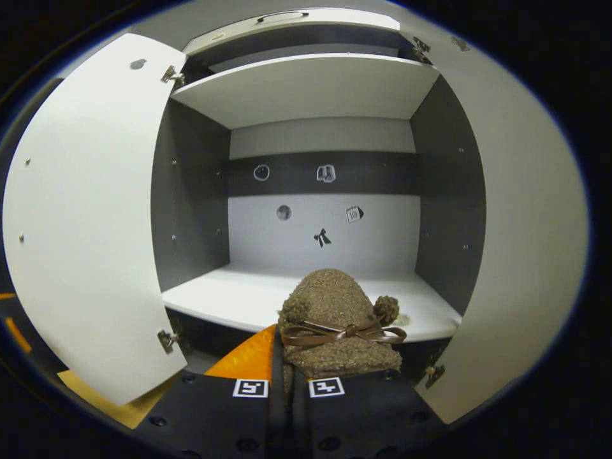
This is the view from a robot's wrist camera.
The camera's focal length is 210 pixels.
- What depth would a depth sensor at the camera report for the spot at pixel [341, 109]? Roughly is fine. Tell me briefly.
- Looks like 40 centimetres.
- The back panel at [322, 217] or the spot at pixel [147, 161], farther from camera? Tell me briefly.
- The back panel at [322, 217] lies farther out.
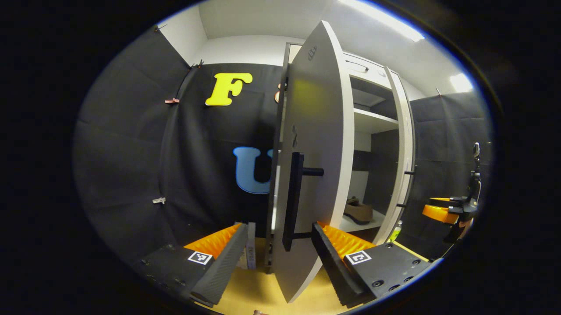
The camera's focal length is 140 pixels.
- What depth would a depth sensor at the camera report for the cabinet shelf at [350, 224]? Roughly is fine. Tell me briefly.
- Looks like 42 centimetres.
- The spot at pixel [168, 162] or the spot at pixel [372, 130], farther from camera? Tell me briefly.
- The spot at pixel [168, 162] lies farther out.
